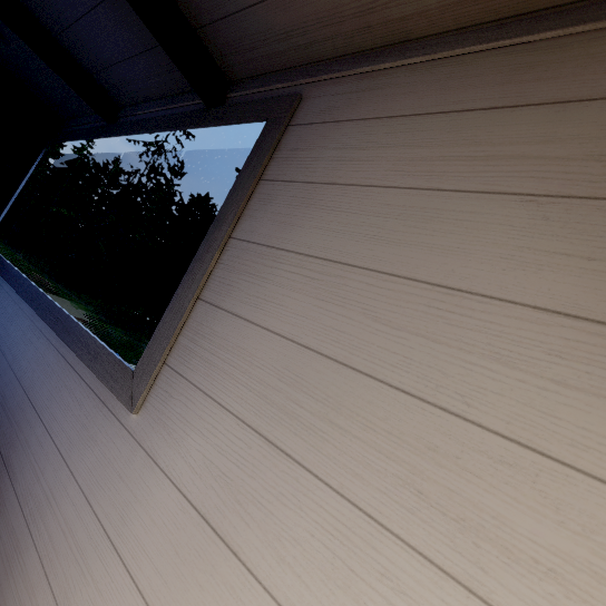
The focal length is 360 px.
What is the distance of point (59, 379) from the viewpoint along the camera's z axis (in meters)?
1.37

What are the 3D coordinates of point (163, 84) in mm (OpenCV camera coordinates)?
(-715, -1119, 1747)

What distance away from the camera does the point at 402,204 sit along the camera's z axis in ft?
2.74

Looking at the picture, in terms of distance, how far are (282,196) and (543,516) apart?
3.02ft

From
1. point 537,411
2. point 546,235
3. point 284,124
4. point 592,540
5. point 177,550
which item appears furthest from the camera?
point 284,124

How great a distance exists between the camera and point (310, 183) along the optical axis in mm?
1029

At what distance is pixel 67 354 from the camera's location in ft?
4.62

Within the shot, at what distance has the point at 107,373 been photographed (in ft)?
3.87

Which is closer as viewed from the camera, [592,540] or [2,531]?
[592,540]

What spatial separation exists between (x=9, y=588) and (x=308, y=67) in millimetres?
1919

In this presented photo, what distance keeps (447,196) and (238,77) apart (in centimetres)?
114

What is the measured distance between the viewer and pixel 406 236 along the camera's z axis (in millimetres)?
801

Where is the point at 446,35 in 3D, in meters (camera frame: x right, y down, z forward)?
(0.38, -0.72, 0.94)

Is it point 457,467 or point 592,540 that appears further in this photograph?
point 457,467

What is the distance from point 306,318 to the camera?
86 cm

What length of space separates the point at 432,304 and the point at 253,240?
57cm

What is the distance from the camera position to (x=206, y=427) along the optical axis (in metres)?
0.90

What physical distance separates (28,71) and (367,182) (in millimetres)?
2912

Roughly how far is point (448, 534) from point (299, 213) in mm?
787

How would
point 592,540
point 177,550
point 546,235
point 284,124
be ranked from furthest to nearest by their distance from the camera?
point 284,124
point 177,550
point 546,235
point 592,540

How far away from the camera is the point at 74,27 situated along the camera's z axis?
1.69 m

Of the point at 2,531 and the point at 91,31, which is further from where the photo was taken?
the point at 91,31

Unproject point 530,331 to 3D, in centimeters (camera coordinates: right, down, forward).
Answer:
(38, 5, 61)
